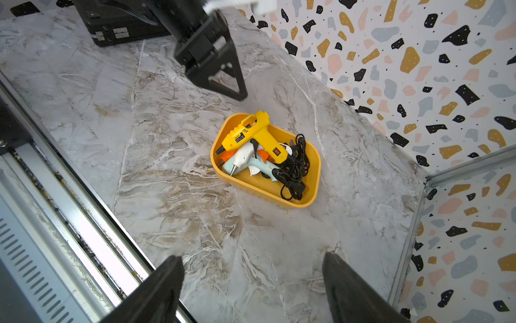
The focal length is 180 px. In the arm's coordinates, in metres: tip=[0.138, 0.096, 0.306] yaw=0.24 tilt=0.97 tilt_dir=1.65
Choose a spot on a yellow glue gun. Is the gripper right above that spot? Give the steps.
Yellow glue gun: at (251, 128)
Spot straight below the gripper: (221, 263)
Error right in the picture: about 0.031 m
Error up in the picture: about 0.221 m
Picture right, in the arm's axes = (cos(yaw), sin(yaw)) = (cos(0.24), sin(0.24)) = (0.971, 0.238)
Picture up, in the arm's axes = (-sin(yaw), cos(yaw)) = (-0.238, 0.971)
Move = error right * picture right + error up * picture up = 0.031 * (0.971, 0.238) + 0.221 * (-0.238, 0.971) = (-0.022, 0.222) m
Goal = tip + move = (0.138, 0.096) + (-0.022, 0.222) = (0.116, 0.318) m
Length of the move = sqrt((-0.022)^2 + 0.222^2) = 0.223 m
Lined up (within 0.02 m)? 0.223 >= 0.02, so no
